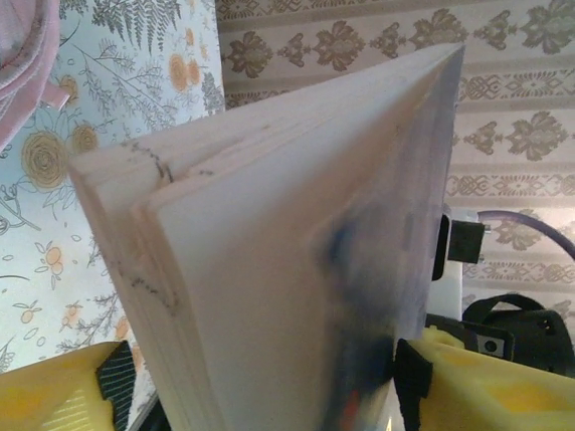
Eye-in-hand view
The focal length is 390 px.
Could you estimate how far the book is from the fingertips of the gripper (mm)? 28mm
